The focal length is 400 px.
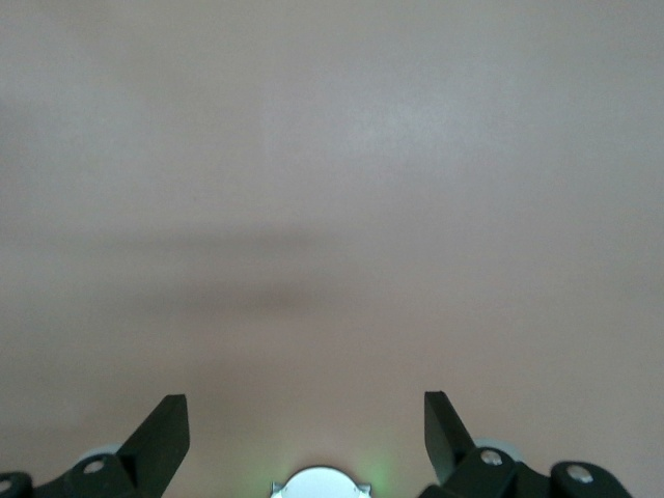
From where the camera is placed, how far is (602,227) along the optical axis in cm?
64.3

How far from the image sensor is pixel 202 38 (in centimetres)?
59.1

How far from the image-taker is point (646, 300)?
26.27 inches

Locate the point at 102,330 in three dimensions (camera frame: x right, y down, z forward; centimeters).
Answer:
(-40.2, 13.8, 69.0)

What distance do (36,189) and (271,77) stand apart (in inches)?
16.47

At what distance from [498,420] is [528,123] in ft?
1.682

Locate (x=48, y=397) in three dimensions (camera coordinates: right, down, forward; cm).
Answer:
(-51.6, 26.6, 71.7)

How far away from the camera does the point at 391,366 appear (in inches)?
27.51

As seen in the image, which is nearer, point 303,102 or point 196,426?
point 303,102

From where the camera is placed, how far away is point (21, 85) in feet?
1.990

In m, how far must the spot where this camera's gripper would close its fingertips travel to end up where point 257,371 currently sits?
0.574

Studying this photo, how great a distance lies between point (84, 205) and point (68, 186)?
38 millimetres

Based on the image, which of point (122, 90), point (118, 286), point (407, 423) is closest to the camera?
point (122, 90)

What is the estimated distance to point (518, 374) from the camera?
699mm

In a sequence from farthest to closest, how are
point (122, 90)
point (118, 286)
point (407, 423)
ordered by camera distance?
point (407, 423) > point (118, 286) > point (122, 90)

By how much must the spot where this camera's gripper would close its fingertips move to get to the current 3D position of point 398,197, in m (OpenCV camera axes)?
(0.113, -0.144, 0.474)

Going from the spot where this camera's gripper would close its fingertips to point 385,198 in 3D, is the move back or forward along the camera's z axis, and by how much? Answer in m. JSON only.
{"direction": "forward", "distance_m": 0.474}

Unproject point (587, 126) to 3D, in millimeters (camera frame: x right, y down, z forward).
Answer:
(389, -191, 610)

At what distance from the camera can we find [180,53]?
0.596m

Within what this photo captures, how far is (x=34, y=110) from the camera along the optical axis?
0.614 m

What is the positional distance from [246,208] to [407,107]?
0.967 feet

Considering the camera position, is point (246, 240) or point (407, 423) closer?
point (246, 240)

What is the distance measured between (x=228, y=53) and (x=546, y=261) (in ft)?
1.962

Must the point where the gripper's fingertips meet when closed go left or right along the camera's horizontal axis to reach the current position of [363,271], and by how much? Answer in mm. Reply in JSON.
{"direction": "right", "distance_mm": 59}

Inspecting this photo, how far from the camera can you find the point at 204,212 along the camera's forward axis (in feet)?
2.119

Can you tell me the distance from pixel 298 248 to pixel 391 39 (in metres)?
0.346

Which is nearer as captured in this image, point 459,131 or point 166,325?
point 459,131
